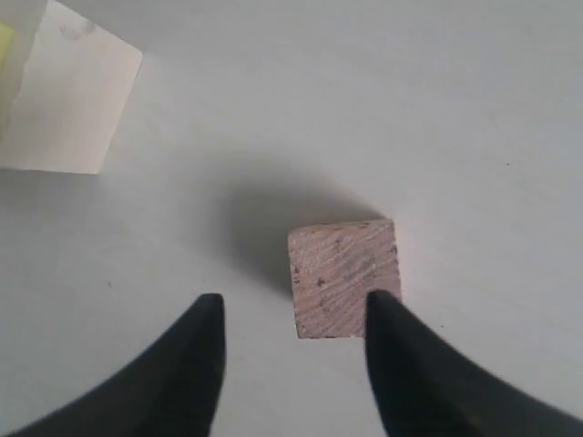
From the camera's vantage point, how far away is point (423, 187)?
9.66 inches

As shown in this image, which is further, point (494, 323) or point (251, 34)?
point (251, 34)

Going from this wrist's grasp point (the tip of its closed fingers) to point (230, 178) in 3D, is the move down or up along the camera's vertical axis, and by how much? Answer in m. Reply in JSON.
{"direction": "up", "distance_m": 0.047}

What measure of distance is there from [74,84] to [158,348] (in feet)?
0.612

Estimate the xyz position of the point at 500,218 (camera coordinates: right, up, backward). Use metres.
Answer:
(0.111, -0.009, -0.238)

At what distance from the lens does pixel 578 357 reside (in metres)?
0.230

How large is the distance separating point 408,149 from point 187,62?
14.0 cm

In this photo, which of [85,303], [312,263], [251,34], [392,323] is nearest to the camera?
[392,323]

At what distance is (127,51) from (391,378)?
0.762 feet

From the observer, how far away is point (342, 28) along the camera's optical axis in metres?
0.254

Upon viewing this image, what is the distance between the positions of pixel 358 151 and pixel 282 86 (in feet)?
0.189

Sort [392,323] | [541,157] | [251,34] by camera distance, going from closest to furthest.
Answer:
[392,323], [541,157], [251,34]

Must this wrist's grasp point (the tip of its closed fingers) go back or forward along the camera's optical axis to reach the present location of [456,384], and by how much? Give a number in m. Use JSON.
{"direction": "back", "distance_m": 0.046}

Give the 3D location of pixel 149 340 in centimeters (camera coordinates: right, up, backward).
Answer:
(-8.6, -8.6, -27.7)

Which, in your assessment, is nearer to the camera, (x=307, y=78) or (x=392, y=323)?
(x=392, y=323)

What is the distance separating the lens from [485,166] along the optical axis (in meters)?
0.239

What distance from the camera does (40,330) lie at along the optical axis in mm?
292

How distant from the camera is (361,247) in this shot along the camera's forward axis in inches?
7.91

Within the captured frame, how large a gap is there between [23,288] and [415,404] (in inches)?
11.39

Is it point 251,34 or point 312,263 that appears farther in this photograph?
point 251,34

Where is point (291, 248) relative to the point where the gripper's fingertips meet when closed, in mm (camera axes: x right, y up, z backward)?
(-1, 11, -87)

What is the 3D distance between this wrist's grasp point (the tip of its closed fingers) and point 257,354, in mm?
156

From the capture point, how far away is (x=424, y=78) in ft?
0.804

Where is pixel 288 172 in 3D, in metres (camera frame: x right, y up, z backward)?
(-0.001, 0.016, -0.260)

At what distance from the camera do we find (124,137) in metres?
0.279

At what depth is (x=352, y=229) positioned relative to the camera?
0.202 meters

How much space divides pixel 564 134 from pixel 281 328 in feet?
0.602
